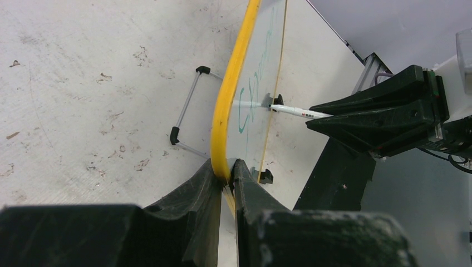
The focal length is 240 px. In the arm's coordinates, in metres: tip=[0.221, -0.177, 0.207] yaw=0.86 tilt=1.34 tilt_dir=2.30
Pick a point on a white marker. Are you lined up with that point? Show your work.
White marker: pixel (300, 112)
Going straight down, the gripper lands at: (158, 204)
Gap right in the picture ≈ 0.127 m
Gap up in the picture ≈ 0.102 m
Picture right, in the arm's axes = (cos(yaw), sin(yaw)) = (cos(0.86), sin(0.86)) = (0.652, 0.758)
Picture up, in the arm's axes = (-sin(yaw), cos(yaw)) = (-0.758, 0.652)
Move = gap right · picture right + gap up · picture up = 0.127 · (0.652, 0.758) + 0.102 · (-0.758, 0.652) = (0.005, 0.163) m
Target = tip + move = (0.221, -0.177) + (0.005, 0.163) = (0.226, -0.014) m
Length of the move = √(0.005² + 0.163²) = 0.163 m
Lined up (within 0.02 m)? 0.163 ≥ 0.02, so no
